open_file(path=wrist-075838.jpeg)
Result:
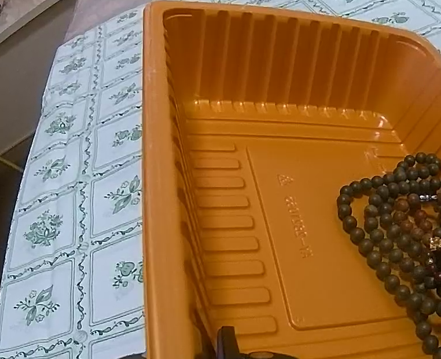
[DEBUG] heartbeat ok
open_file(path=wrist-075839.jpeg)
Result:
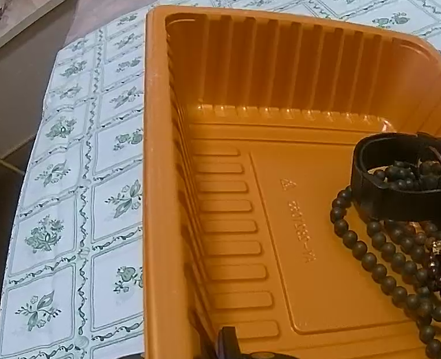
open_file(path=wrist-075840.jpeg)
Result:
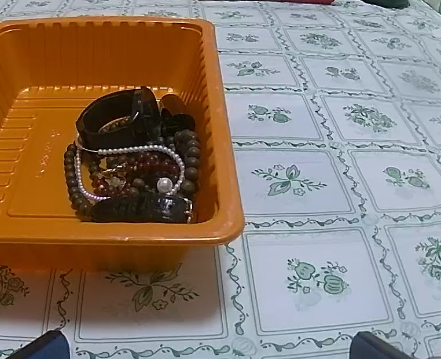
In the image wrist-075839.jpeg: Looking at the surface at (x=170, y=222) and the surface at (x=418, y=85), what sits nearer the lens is the surface at (x=170, y=222).
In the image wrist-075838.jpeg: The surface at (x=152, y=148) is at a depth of sixteen centimetres.
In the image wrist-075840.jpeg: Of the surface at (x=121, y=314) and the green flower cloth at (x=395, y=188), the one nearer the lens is the surface at (x=121, y=314).
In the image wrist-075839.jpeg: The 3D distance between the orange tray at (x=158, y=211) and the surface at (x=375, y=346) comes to twelve centimetres.
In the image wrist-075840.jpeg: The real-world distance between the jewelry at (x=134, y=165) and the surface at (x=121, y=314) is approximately ten centimetres.
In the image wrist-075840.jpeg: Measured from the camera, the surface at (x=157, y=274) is twenty-five centimetres away.
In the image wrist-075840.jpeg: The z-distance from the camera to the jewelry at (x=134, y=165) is twenty-eight centimetres.
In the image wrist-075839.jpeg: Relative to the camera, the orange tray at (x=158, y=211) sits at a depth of fourteen centimetres.
